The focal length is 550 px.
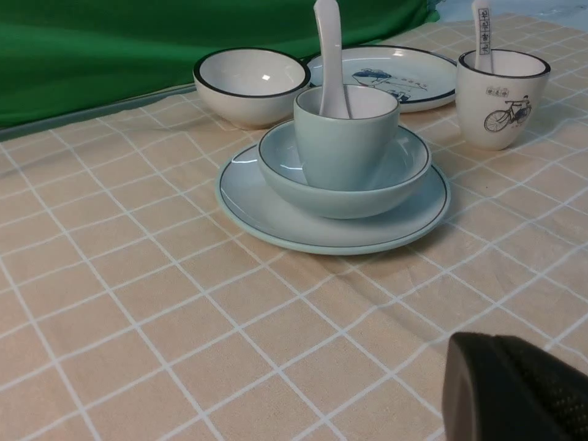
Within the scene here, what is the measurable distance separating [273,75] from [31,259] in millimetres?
302

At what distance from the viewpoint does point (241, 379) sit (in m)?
0.298

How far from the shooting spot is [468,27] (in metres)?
0.835

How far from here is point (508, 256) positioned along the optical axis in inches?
15.30

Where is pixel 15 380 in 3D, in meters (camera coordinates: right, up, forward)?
(-0.150, -0.086, 0.295)

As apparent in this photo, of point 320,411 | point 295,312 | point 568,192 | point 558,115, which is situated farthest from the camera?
point 558,115

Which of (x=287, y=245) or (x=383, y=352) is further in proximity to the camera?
(x=287, y=245)

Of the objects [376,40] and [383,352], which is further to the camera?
[376,40]

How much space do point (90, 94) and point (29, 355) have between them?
0.357 metres

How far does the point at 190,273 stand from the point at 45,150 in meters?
0.234

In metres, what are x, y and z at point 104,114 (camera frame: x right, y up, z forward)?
(-0.199, 0.112, 0.580)

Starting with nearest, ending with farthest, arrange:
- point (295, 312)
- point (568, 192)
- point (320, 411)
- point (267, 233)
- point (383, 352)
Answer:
point (320, 411) → point (383, 352) → point (295, 312) → point (267, 233) → point (568, 192)

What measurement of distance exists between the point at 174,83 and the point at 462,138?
32.8 cm

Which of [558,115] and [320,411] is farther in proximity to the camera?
[558,115]

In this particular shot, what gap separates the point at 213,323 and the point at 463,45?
60.5cm

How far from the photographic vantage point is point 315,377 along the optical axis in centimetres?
30.0

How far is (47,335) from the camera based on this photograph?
322 millimetres

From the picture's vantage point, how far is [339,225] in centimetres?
40.9

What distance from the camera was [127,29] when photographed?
59.4cm

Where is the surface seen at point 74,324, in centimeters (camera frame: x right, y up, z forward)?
(-13.2, -6.3, 32.9)

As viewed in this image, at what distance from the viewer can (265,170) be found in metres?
0.386

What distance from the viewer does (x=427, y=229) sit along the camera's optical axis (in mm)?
383

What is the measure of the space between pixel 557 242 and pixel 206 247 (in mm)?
252
